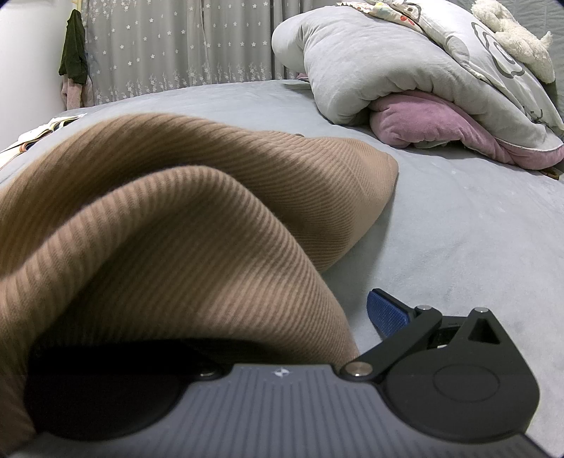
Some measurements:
distance camera the surface at [204, 234]
6.3 centimetres.
distance camera the surface at [218, 309]
6.2 centimetres.
distance camera the surface at [134, 400]
4.0 centimetres.
distance camera the surface at [179, 34]
165.6 centimetres.
distance camera the surface at [459, 122]
31.6 centimetres.
distance camera the surface at [485, 203]
23.2 centimetres.
Kindly provide the distance between the surface at [410, 72] and the surface at [218, 309].
41.5 centimetres.
Distance between the surface at [459, 122] and the surface at [204, 234] please
42.3 centimetres.
